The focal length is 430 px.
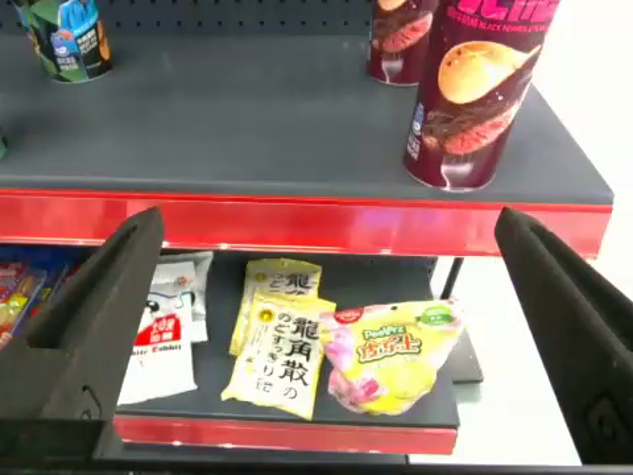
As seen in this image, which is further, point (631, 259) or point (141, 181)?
point (631, 259)

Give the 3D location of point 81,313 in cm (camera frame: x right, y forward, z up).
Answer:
(-4.8, 8.6, -1.5)

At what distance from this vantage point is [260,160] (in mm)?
324

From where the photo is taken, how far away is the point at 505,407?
114.3cm

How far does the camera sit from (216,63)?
46.0 cm

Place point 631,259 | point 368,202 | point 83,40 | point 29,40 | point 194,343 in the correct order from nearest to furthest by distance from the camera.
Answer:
point 368,202, point 83,40, point 29,40, point 194,343, point 631,259

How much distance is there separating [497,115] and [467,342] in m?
1.083

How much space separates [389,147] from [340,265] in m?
0.472

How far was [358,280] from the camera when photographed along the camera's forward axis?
78.0cm

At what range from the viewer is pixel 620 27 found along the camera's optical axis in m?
2.490

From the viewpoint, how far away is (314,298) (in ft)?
2.397

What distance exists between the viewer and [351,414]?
2.020ft

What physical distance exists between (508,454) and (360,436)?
0.652 meters

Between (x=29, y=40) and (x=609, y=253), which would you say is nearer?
(x=29, y=40)

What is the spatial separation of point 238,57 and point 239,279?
1.330ft

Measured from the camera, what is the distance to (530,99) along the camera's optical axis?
0.404 meters

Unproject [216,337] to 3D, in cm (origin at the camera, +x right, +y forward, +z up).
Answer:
(-15.9, 69.2, -16.1)

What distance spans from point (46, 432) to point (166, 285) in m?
0.674

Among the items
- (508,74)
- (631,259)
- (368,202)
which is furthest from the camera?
(631,259)

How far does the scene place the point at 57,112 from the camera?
1.242ft

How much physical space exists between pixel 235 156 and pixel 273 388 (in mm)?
404

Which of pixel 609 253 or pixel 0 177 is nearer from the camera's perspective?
pixel 0 177

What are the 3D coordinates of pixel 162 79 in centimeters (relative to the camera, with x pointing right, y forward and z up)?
(-15.4, 42.9, 15.8)
